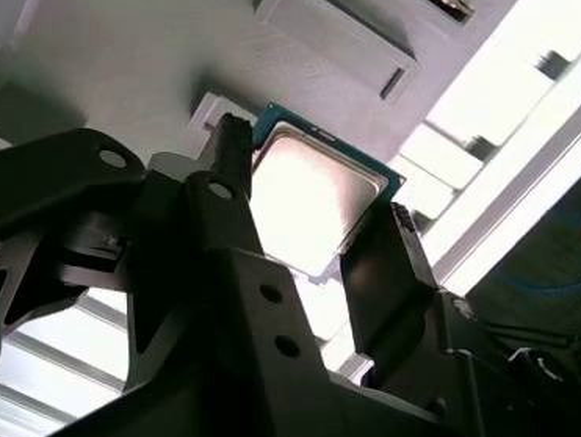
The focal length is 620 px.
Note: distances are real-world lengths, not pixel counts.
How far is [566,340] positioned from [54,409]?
122.8 cm

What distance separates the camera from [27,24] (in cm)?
21.9

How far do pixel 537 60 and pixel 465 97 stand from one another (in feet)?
0.093

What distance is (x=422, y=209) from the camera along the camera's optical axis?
0.870 feet

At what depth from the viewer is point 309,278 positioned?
15.9cm

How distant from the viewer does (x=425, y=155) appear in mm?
253

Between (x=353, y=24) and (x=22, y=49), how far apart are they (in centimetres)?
12.0

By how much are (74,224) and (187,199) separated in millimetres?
19

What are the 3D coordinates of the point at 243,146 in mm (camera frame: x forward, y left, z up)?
(133, 10, 15)

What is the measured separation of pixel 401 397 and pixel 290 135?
2.46 inches

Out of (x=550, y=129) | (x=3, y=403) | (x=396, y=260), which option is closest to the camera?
(x=396, y=260)

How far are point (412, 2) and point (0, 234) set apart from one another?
0.504 ft

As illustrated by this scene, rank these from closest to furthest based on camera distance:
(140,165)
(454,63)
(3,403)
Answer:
(140,165) → (454,63) → (3,403)

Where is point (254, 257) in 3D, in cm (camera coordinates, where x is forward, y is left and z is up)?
(9.4, 0.6, -0.6)

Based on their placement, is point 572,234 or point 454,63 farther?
point 572,234

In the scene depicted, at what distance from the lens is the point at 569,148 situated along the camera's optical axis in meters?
0.251

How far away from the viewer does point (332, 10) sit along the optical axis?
208mm

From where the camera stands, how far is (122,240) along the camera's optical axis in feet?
0.351

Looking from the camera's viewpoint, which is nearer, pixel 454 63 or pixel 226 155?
pixel 226 155

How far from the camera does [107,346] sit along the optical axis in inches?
11.96

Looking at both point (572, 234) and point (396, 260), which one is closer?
point (396, 260)

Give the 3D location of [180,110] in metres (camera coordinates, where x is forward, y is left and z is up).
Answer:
(0.235, 0.042, 0.041)

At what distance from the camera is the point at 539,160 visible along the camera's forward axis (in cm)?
25.4
